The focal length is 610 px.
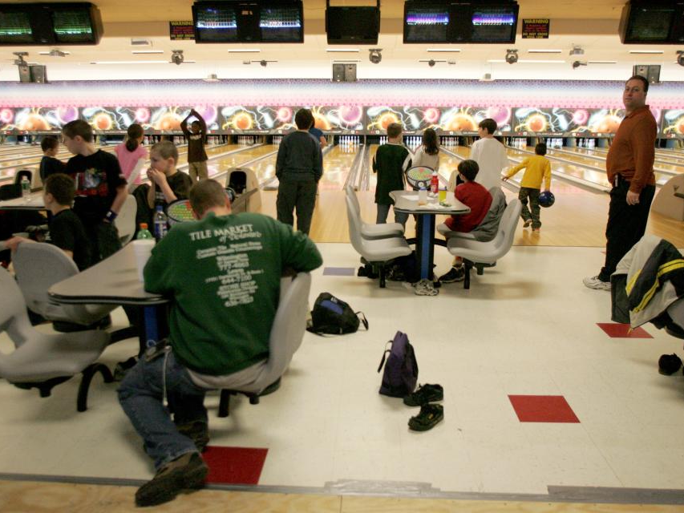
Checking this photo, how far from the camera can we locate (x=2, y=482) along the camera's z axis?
2097 millimetres

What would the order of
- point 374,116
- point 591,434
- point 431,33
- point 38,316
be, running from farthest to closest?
point 374,116, point 431,33, point 38,316, point 591,434

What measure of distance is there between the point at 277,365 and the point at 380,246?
95.6 inches

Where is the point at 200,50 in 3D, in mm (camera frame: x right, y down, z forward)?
(-2819, -4083, 11995)

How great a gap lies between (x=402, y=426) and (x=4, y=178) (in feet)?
32.5

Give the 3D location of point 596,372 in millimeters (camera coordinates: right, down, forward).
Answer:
(1301, 592, 3123)

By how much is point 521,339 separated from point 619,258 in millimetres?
1327

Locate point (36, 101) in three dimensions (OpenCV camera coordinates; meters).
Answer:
(-8.98, -4.56, 17.66)

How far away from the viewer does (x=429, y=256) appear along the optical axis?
4541 millimetres

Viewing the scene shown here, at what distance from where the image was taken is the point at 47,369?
95.5 inches

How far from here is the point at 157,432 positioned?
7.08ft

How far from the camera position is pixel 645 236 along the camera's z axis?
3.04 m

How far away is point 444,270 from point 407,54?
28.8 ft

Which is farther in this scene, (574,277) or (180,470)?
(574,277)

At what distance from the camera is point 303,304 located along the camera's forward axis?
2.28 metres

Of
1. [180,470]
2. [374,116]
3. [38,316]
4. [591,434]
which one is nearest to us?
[180,470]

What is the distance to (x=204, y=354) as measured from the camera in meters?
2.09

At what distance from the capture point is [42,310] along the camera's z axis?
9.58 ft

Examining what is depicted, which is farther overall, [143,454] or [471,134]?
[471,134]

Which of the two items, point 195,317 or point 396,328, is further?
point 396,328

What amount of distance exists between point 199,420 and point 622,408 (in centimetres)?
186

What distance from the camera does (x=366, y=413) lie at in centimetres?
267

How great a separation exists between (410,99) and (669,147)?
7628mm
